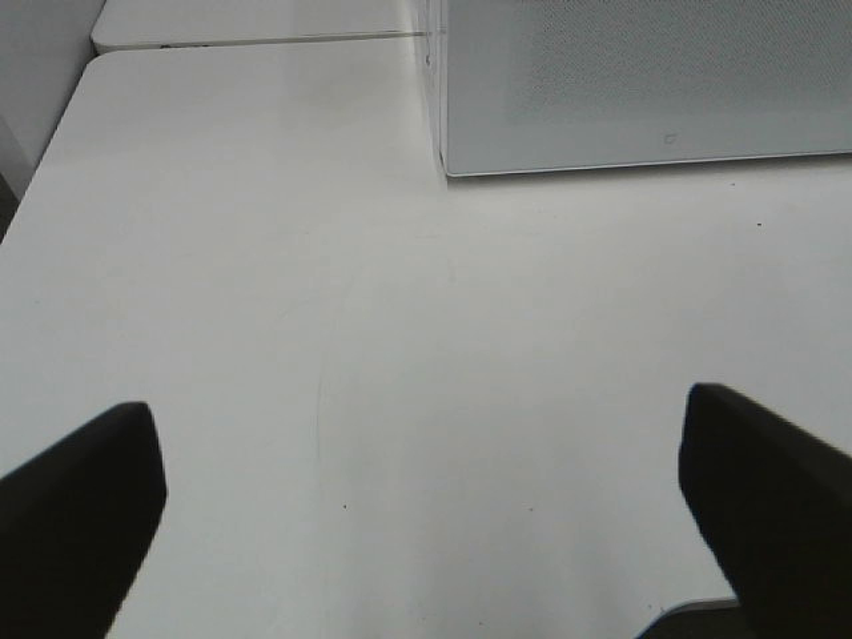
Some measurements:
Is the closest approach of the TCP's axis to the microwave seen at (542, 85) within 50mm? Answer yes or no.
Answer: no
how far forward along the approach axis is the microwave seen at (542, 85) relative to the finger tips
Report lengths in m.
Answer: 0.385
